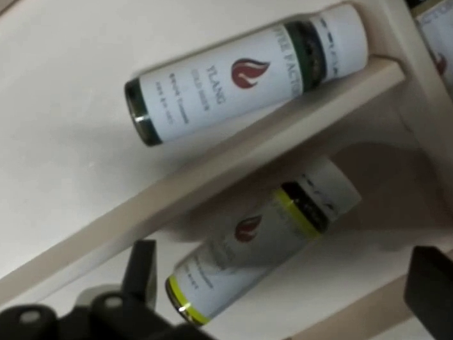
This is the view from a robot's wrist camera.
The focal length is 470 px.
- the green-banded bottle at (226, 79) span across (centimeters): 2.3
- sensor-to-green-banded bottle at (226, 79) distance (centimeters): 14.4
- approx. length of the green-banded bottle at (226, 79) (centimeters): 7.7
